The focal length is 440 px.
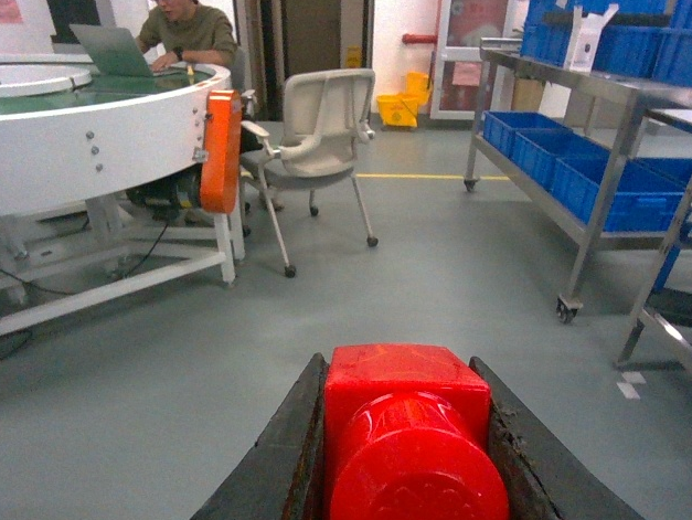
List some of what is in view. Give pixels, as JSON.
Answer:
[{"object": "steel shelf", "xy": [613, 101]}]

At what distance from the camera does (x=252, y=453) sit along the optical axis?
68mm

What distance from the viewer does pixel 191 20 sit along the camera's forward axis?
90.37 inches

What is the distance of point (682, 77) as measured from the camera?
1.537 m

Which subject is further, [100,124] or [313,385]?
[100,124]

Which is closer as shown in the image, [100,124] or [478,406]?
[478,406]

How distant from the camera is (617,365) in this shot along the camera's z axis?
5.133 ft

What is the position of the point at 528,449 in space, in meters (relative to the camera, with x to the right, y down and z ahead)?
(0.028, 0.030, 0.068)

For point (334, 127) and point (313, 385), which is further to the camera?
point (334, 127)

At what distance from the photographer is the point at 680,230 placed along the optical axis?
1.283 m

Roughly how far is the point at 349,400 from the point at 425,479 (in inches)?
0.89

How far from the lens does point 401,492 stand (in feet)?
0.206

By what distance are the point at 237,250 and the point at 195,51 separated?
101.8cm

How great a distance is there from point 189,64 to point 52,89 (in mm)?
745

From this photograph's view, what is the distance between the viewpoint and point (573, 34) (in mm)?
1854

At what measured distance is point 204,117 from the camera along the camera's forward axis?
5.192ft

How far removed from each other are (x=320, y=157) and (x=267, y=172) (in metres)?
0.249

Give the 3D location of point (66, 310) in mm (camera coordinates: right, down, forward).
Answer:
(-992, 182, 1581)
